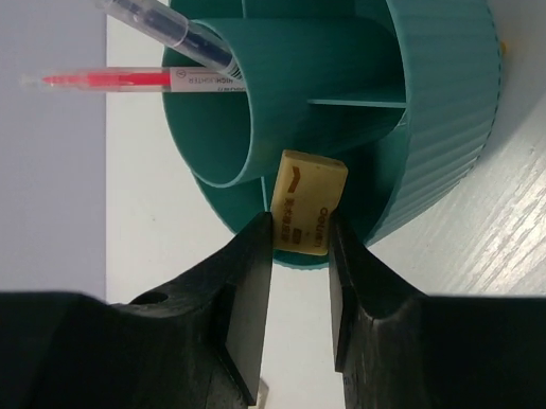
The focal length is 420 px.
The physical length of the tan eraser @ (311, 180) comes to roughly 3 cm.
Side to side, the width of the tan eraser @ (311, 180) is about 2 cm.
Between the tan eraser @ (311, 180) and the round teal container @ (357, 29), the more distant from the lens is the round teal container.
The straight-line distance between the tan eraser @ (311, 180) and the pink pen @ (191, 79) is 7 cm.
